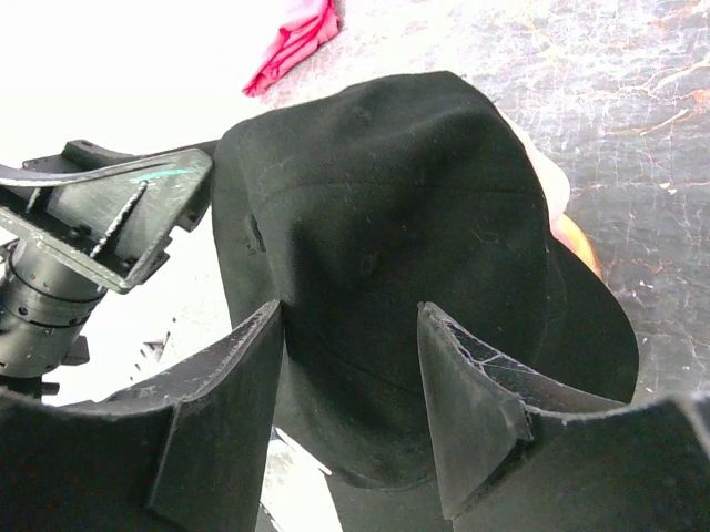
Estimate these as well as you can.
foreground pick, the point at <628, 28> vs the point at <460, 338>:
the point at <460, 338>
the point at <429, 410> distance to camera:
0.124 m
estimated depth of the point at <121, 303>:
0.793 m
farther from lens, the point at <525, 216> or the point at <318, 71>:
the point at <318, 71>
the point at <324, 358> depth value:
0.150 m
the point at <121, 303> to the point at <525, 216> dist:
0.800 m
